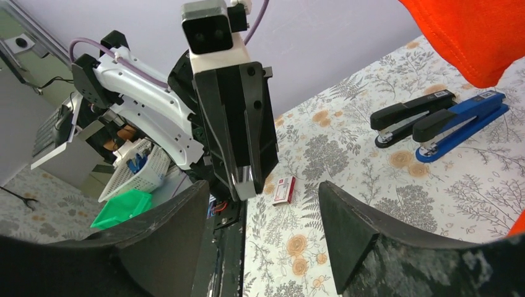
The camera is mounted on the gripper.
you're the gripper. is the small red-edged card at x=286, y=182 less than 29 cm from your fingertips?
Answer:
No.
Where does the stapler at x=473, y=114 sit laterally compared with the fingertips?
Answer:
Approximately 32.0 cm right.
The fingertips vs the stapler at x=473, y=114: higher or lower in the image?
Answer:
The fingertips are lower in the image.
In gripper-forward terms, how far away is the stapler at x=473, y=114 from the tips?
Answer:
It's 22.4 cm.
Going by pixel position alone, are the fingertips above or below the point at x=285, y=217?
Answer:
The fingertips appear above the point at x=285, y=217 in the image.
